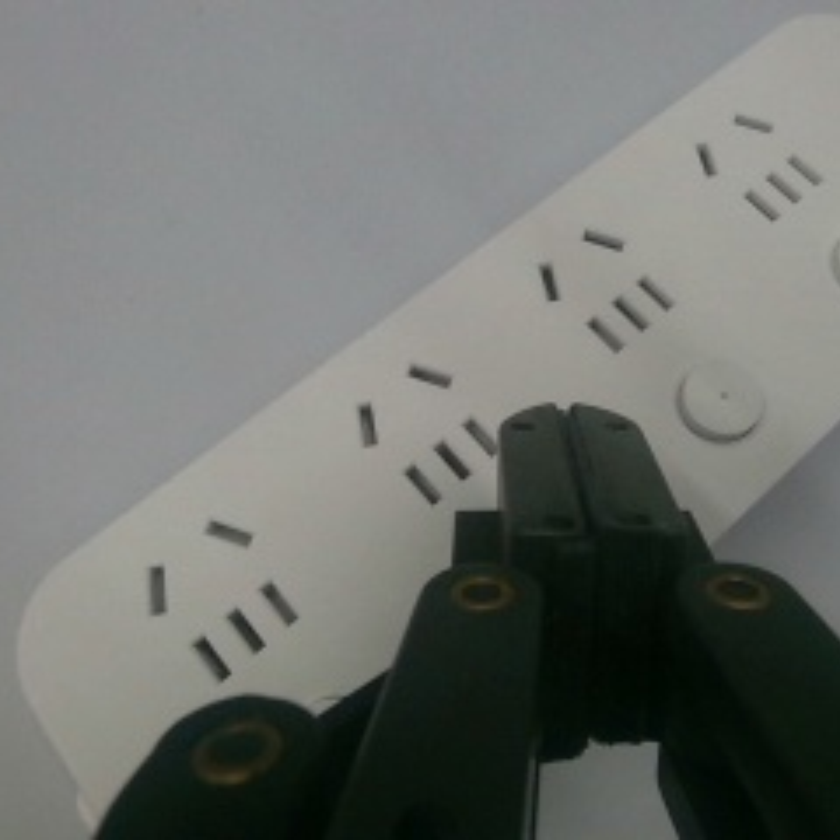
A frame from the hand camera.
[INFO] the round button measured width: 1.5 centimeters
